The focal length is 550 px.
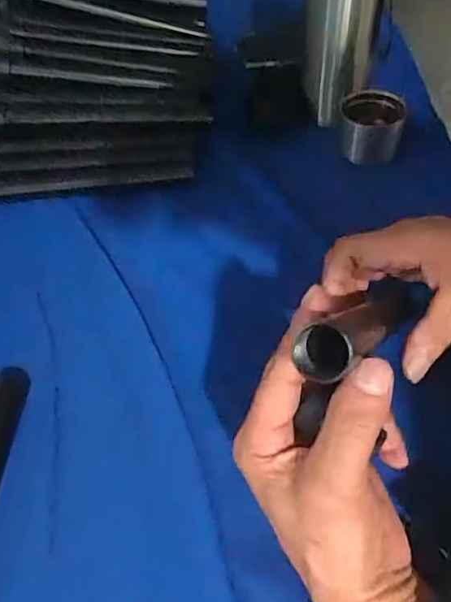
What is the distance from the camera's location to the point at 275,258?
19.15 inches

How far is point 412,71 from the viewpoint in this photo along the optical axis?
1.981 feet

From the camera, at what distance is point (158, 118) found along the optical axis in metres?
0.566

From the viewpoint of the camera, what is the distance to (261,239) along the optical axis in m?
0.493

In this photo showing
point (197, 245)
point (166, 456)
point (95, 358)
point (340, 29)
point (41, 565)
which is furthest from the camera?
point (340, 29)

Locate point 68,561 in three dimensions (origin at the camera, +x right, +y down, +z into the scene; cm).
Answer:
(-9.5, 15.8, 33.3)

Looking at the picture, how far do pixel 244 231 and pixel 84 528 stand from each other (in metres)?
0.276

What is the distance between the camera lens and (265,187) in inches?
21.08

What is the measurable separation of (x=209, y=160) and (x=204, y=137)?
29 millimetres

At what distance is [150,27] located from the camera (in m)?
0.657

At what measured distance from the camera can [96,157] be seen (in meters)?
0.558

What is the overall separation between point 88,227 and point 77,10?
32.6 cm

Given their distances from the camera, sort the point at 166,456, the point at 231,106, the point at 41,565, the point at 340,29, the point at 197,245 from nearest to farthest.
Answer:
1. the point at 41,565
2. the point at 166,456
3. the point at 197,245
4. the point at 340,29
5. the point at 231,106

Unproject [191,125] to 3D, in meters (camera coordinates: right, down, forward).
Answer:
(-0.035, -0.181, 0.560)

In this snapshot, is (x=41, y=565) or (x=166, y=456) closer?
(x=41, y=565)

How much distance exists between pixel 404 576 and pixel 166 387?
19.9 cm

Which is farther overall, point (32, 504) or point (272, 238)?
point (272, 238)

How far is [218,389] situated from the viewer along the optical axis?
0.403 meters

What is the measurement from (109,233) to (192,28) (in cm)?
33.8

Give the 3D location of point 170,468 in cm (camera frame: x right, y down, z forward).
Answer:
(-3.7, 11.2, 36.6)

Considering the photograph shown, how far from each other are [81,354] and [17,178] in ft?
0.778

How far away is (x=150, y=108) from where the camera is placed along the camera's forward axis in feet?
1.877
